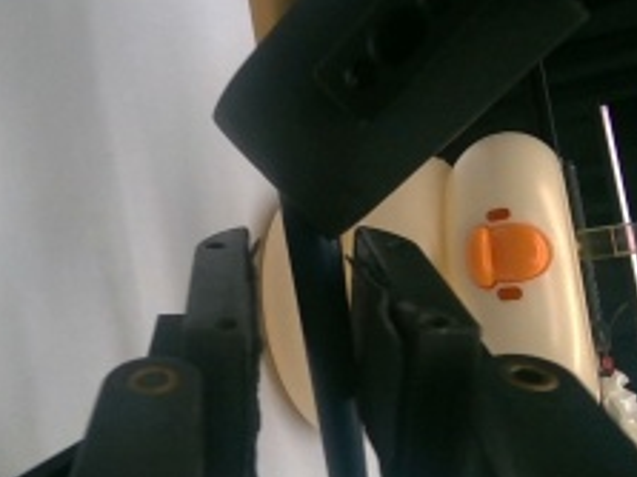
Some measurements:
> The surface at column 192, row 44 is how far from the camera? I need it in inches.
7.9 inches.
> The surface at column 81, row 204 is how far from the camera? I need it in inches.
5.6 inches.
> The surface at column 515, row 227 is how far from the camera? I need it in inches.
7.0 inches.
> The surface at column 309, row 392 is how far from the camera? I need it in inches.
8.3 inches.
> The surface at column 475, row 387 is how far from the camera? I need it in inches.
2.7 inches.
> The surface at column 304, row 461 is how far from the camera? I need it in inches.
9.2 inches.
